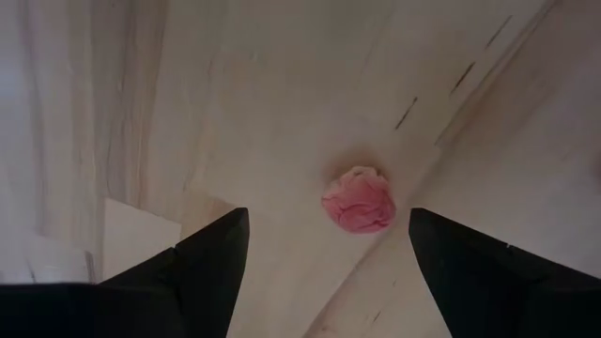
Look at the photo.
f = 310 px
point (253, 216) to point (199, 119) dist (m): 0.053
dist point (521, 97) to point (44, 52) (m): 0.178
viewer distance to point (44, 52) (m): 0.116
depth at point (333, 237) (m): 0.152
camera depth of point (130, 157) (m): 0.138
